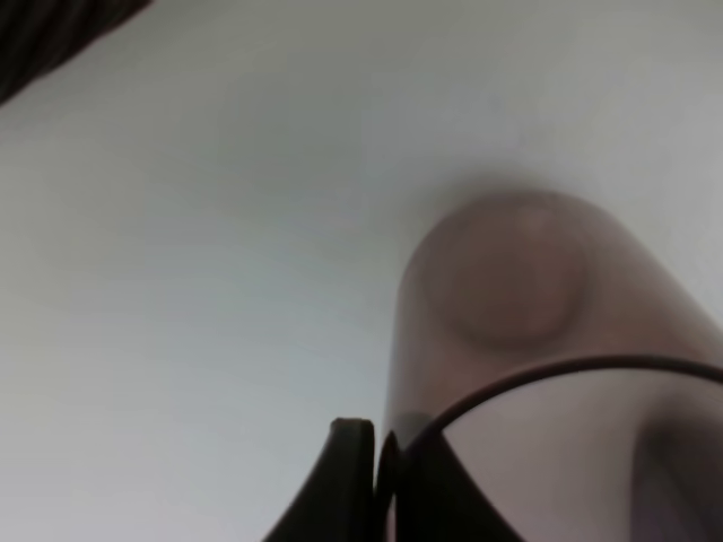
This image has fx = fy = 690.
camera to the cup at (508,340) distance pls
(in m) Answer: 0.195 m
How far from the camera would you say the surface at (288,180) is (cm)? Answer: 18.7 cm
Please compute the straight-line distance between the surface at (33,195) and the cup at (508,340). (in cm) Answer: 13.8 cm
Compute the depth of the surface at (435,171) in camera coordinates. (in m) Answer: 0.185 m
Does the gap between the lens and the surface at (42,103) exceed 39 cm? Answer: no
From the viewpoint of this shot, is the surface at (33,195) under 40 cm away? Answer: yes
